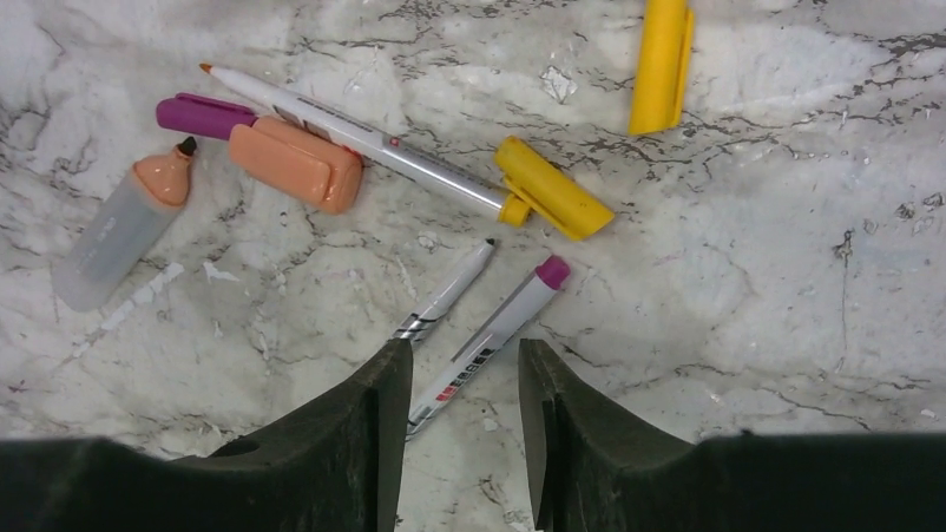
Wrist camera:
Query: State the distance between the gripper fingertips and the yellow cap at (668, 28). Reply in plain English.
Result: Straight-line range from the fingertips to the yellow cap at (668, 28): 4.2 inches.
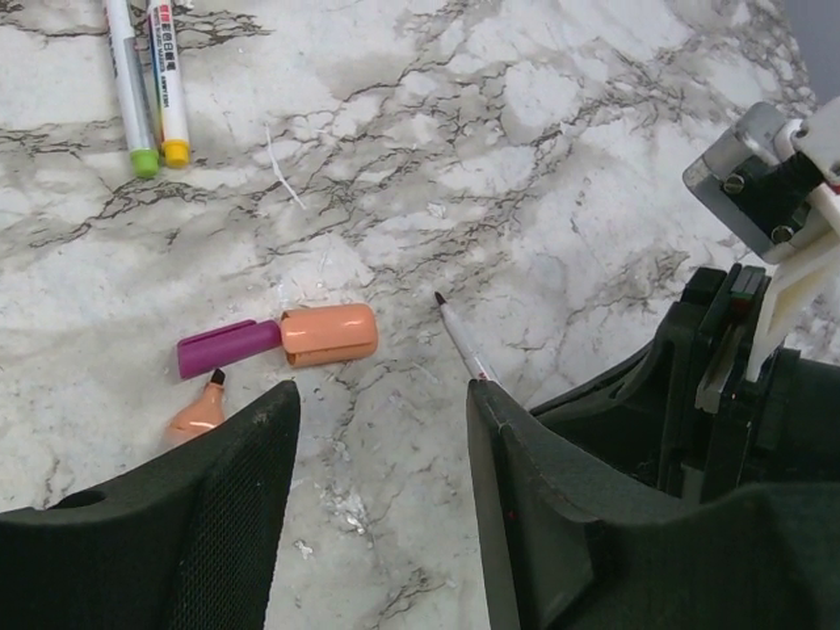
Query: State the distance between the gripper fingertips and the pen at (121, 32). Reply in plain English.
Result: Straight-line range from the fingertips to the pen at (121, 32): 7.4 inches.
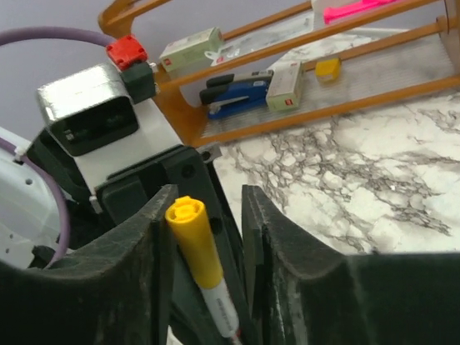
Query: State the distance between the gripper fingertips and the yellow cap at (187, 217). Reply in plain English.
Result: Straight-line range from the fingertips to the yellow cap at (187, 217): 1.5 inches.
